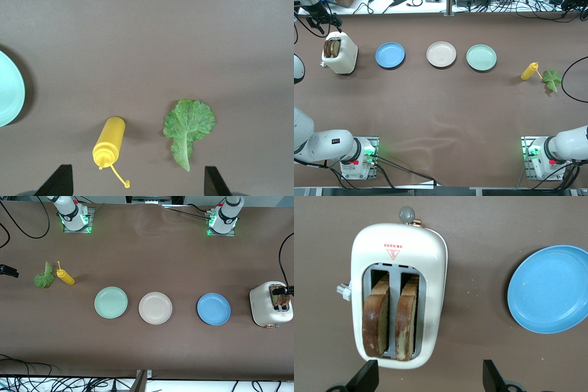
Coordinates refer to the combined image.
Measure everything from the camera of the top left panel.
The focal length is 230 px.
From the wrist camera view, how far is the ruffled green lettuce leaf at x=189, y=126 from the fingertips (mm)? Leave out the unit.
373
